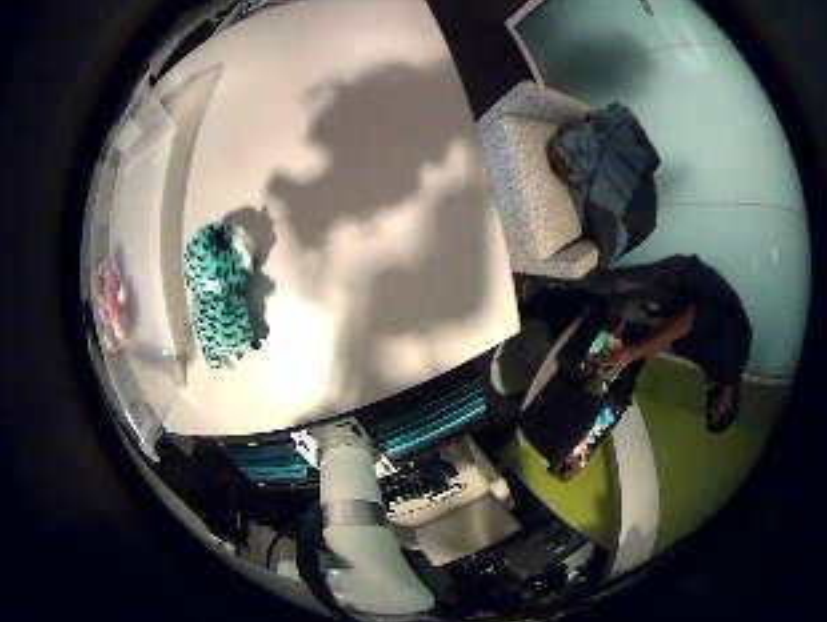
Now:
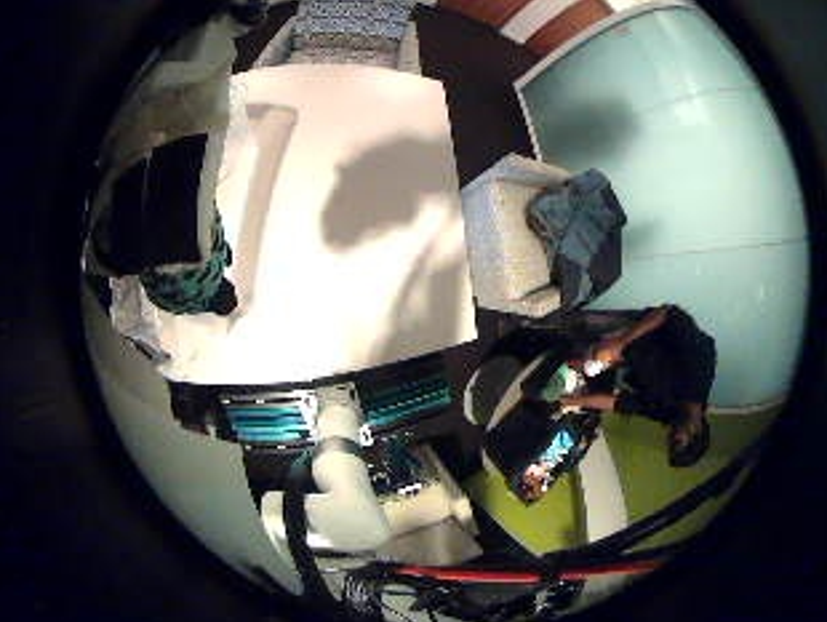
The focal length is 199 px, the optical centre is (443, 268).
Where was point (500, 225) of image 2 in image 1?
[520, 169]
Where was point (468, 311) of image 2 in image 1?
[507, 295]
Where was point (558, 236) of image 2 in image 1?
[587, 180]
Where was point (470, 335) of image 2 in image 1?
[508, 330]
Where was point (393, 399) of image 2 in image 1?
[415, 421]
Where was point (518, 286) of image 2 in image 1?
[548, 242]
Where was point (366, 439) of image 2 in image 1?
[387, 468]
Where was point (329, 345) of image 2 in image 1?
[304, 384]
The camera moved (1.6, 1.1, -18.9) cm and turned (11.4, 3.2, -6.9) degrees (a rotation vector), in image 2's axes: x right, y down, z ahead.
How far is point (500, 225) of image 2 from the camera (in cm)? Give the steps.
In image 1: (520, 169)
Lens distortion: too large to triangulate
Estimated depth ≈ 100.3 cm
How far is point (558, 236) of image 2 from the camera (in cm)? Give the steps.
In image 1: (587, 180)
Lens distortion: too large to triangulate
Estimated depth ≈ 112.5 cm
